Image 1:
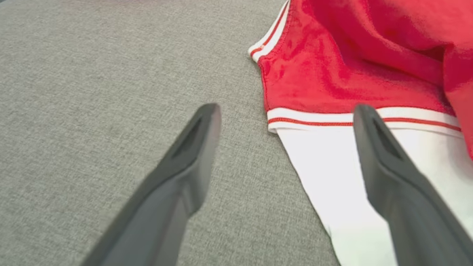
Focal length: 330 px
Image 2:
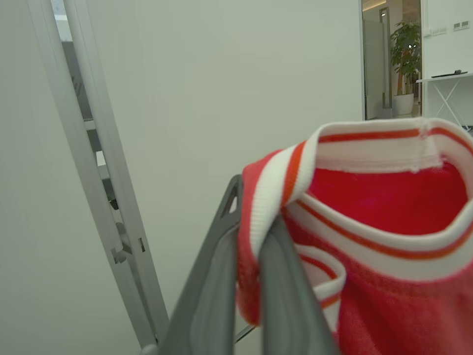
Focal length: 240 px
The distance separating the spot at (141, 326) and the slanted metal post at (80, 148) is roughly 416mm.
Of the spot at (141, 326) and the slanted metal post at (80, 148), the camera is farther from the spot at (141, 326).
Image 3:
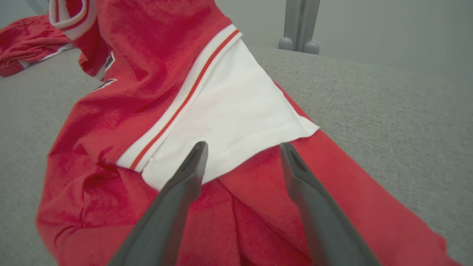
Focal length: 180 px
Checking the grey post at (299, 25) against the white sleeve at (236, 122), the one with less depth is the white sleeve.
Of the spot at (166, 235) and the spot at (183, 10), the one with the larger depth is the spot at (183, 10).
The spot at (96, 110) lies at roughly 150mm from the camera.
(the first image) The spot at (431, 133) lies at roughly 221mm from the camera.
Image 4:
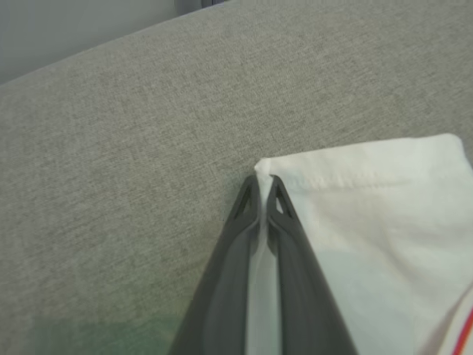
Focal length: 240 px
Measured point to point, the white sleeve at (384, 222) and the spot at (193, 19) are 145mm apart.
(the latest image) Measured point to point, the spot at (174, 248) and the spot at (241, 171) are 40mm apart.
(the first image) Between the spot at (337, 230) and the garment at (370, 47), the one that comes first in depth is the spot at (337, 230).
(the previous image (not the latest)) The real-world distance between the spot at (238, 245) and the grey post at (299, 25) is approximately 528mm.
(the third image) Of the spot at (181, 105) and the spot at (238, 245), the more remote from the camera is the spot at (181, 105).
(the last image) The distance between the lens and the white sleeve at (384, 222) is 91mm.
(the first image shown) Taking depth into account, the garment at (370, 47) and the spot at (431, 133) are 78mm apart.
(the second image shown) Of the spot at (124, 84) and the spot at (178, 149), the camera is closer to the spot at (124, 84).
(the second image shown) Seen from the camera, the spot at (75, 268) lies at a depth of 455mm.
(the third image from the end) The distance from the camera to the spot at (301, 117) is 773mm.
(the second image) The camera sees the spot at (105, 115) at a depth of 447mm.
